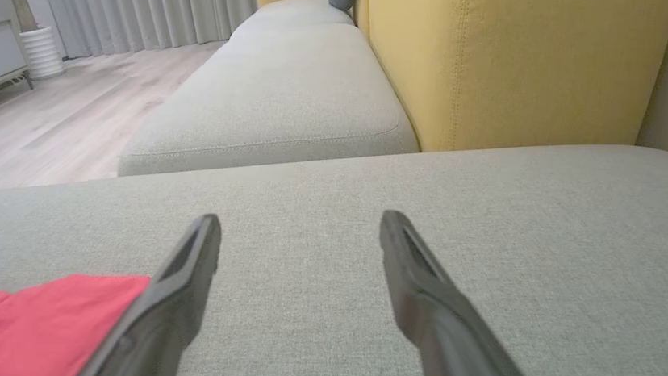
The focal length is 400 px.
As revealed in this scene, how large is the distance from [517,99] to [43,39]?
11.698ft

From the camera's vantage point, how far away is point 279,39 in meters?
1.35

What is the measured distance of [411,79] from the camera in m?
0.78

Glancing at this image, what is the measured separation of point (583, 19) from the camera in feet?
1.77

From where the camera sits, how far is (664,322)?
27.2cm

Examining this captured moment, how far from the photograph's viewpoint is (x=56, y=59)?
118.76 inches

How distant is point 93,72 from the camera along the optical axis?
9.961ft

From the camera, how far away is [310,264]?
1.079 feet

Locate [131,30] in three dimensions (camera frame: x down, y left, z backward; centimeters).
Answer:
(-149.4, 190.7, -358.5)

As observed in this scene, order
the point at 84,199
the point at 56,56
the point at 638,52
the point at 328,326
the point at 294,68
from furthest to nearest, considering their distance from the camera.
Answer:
1. the point at 56,56
2. the point at 294,68
3. the point at 638,52
4. the point at 84,199
5. the point at 328,326

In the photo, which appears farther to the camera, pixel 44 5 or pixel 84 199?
pixel 44 5

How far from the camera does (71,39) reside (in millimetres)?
3591

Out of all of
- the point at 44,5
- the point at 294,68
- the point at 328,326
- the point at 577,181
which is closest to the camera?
the point at 328,326

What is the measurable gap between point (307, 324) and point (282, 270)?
2.30 inches

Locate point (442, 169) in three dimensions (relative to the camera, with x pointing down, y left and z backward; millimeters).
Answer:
(-20, -122, -465)

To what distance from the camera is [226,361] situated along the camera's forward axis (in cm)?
25.8

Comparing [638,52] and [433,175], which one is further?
[638,52]

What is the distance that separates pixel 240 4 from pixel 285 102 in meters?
3.26

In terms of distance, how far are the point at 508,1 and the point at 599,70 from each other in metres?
0.17

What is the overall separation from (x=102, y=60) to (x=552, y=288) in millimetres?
4088

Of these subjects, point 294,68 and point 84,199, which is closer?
point 84,199

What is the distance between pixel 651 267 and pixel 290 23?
1595 millimetres

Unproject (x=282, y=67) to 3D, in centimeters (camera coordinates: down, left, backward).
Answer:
(-30.4, 13.0, -99.8)
